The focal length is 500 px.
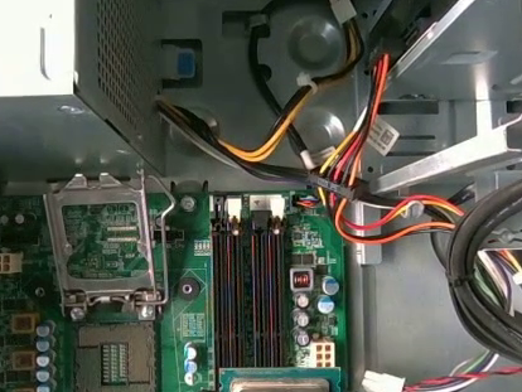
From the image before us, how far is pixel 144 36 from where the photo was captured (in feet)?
0.70

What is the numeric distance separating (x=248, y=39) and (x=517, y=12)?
145mm

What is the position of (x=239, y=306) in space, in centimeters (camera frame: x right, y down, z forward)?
(-1.1, 5.6, 24.8)

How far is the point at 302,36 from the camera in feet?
0.91

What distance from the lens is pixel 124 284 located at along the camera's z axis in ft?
0.81

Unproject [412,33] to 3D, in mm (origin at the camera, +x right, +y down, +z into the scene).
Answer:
(62, -66, 208)

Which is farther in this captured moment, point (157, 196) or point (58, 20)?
point (157, 196)

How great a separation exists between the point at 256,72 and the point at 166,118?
0.06m

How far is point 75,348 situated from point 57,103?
162mm

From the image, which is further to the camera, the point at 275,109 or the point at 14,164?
the point at 275,109

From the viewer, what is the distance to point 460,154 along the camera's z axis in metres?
0.16

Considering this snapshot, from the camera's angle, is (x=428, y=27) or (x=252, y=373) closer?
(x=252, y=373)

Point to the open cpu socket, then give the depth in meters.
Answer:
(112, 364), 0.245 meters

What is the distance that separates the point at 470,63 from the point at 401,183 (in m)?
0.06

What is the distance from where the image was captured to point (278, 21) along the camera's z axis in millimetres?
277

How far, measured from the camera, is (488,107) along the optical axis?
0.27 metres

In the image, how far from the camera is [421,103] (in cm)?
26.9

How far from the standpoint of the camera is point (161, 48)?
10.60 inches
